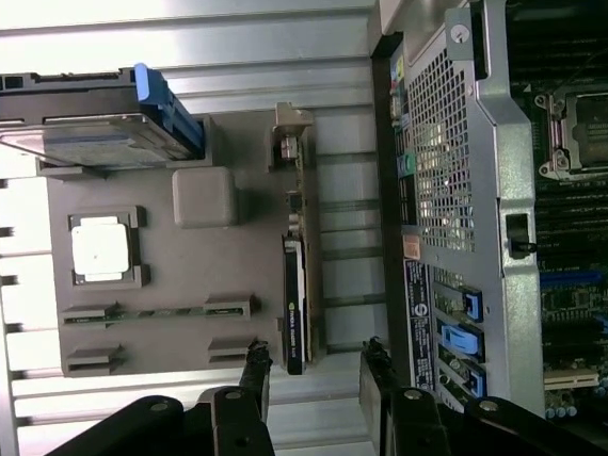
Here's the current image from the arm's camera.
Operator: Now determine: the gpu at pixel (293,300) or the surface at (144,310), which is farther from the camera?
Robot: surface at (144,310)
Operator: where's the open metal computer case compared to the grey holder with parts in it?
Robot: the computer case is to the right of the grey holder.
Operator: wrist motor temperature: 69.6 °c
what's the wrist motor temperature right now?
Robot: the wrist motor is at 69.6 °c.
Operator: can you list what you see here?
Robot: computer parts, a grey holder, an open computer case, a ridged metal surface, black gripper fingers
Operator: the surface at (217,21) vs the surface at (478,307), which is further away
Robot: surface at (217,21)
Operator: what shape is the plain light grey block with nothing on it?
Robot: it's a square with rounded corners.
